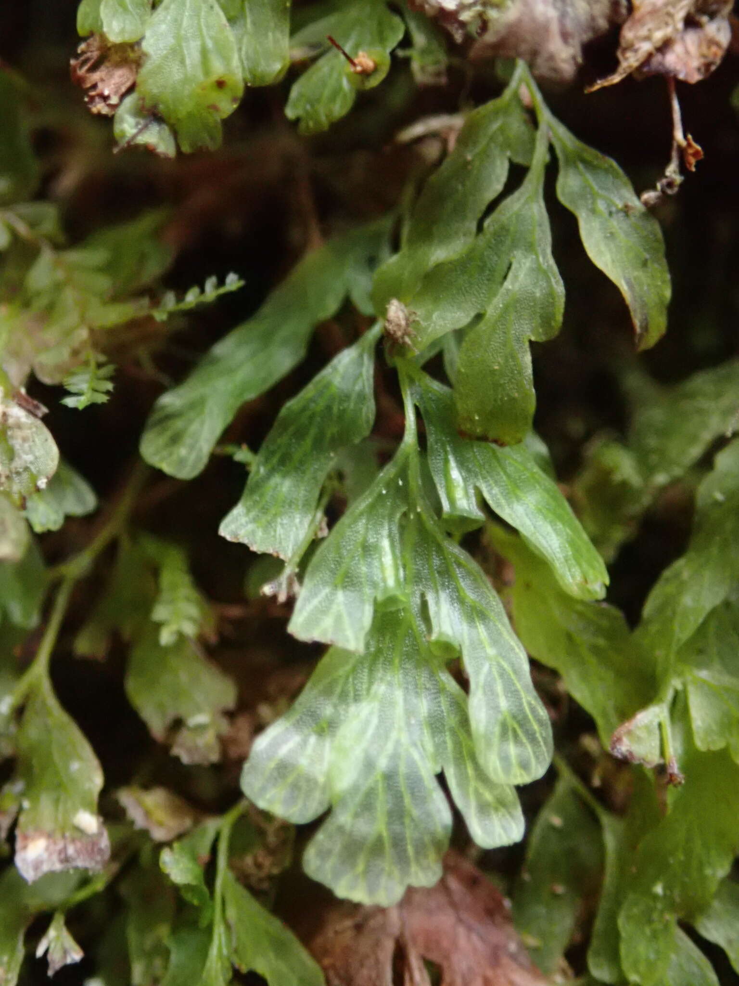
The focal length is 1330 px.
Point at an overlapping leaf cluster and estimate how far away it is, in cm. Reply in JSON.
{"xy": [414, 500], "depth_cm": 4.3}
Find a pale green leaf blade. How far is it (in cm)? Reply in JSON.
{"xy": [514, 327], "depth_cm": 4.1}
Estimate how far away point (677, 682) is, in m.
0.043
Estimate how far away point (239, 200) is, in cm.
5.6
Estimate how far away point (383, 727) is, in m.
0.040
